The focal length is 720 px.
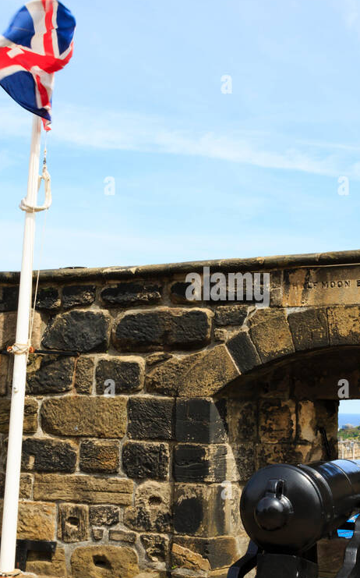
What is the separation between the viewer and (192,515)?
5.14 m

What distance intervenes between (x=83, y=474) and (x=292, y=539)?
247 centimetres

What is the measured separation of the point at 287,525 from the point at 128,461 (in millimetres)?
2170

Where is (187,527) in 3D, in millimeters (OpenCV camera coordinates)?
(53, 1732, 5155)

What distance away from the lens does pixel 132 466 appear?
17.9ft

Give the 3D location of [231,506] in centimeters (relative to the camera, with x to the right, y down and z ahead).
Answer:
(39, 163, 531)

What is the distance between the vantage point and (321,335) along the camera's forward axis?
496 centimetres

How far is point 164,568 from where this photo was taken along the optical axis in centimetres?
524

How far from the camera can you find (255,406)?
19.4 ft

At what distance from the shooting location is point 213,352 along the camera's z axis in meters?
5.26

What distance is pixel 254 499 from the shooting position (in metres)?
3.62

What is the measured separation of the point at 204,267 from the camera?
212 inches

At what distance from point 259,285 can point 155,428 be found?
133cm

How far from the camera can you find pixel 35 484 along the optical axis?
19.0 ft

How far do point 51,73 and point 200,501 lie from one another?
3.57 m

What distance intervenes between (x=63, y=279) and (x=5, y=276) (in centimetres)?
59

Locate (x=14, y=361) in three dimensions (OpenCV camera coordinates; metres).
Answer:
(-1.30, 0.57, 5.73)

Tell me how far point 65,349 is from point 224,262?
152cm
